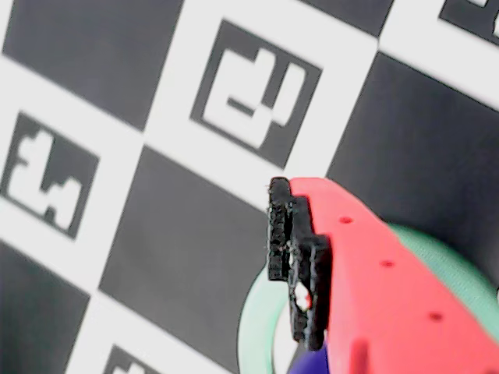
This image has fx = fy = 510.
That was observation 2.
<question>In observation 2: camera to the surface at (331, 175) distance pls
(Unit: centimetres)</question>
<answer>7.6 cm, roughly.</answer>
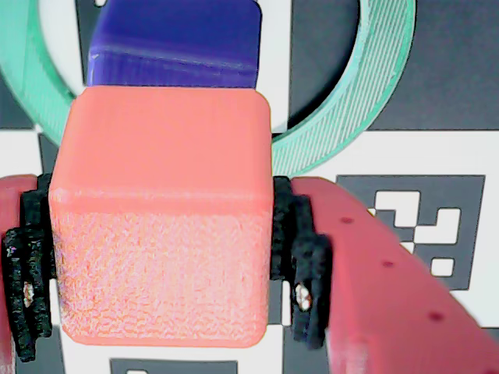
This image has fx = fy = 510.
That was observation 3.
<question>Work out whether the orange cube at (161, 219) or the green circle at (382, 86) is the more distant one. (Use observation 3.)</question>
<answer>I'd go with the green circle.</answer>
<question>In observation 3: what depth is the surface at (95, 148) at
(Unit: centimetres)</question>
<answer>I'd estimate 10.7 cm.</answer>
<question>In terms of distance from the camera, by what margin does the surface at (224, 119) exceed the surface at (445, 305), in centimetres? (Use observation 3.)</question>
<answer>3.2 cm, approximately.</answer>
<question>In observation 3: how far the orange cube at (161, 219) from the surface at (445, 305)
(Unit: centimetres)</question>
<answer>That's roughly 5.6 cm.</answer>
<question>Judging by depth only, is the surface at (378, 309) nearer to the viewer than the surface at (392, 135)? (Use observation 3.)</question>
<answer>yes</answer>
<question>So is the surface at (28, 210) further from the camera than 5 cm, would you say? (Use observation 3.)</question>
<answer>yes</answer>
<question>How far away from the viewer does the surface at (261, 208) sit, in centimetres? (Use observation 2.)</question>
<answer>7.5 cm, roughly.</answer>
